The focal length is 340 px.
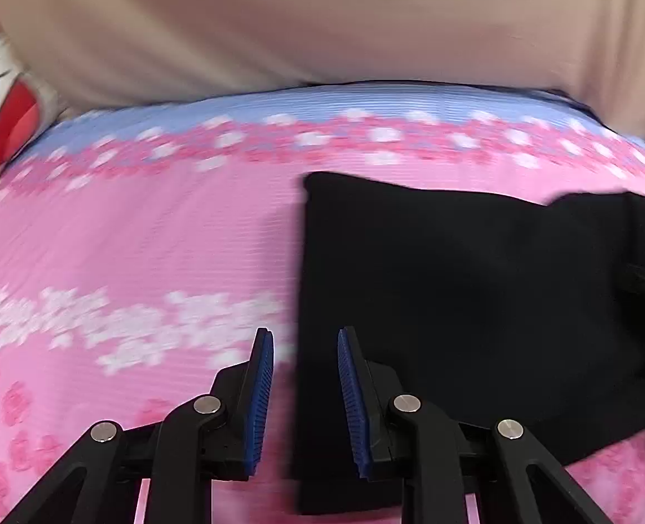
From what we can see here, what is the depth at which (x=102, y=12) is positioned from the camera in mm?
320

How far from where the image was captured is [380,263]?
23.7 centimetres

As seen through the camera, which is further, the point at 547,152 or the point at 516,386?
the point at 547,152

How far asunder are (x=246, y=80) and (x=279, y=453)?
0.488 meters

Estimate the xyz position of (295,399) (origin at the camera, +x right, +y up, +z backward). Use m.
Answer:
(-0.015, -0.080, -0.189)

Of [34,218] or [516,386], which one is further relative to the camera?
[34,218]

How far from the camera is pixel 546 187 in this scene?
1.076 ft

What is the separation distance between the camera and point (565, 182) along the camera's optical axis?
1.103ft

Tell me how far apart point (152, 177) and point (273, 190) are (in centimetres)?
15.4

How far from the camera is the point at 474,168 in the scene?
0.349 metres

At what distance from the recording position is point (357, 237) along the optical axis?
0.830ft

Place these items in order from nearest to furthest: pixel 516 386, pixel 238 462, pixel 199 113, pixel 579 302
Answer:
pixel 238 462 < pixel 516 386 < pixel 579 302 < pixel 199 113

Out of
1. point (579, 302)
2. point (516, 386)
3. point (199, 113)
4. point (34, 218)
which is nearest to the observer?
point (516, 386)

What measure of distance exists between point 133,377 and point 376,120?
0.402 m

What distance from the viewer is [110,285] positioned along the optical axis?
24.8 cm

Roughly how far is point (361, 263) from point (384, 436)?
0.171m

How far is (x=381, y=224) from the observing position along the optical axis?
0.847ft

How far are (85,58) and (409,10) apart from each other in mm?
500

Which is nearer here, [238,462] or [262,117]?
[238,462]

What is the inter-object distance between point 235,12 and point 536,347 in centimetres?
47.7

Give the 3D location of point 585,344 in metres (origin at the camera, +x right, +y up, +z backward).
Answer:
(0.189, -0.060, -0.188)

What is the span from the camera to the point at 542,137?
400mm

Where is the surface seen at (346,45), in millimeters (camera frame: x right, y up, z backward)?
(36, 288, -392)
